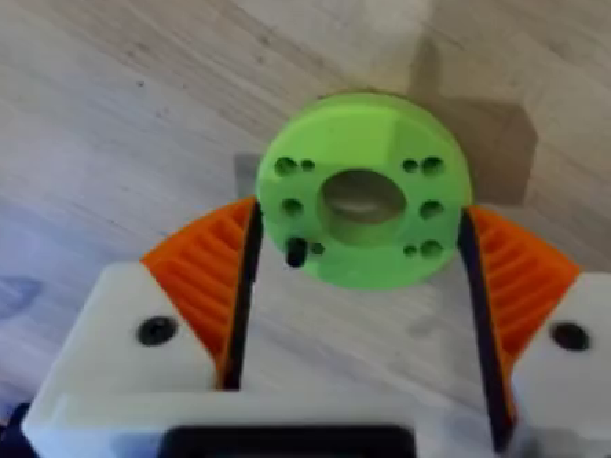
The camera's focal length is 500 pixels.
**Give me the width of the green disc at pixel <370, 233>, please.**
Around 9 cm.

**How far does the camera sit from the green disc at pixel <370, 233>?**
Around 22 cm.

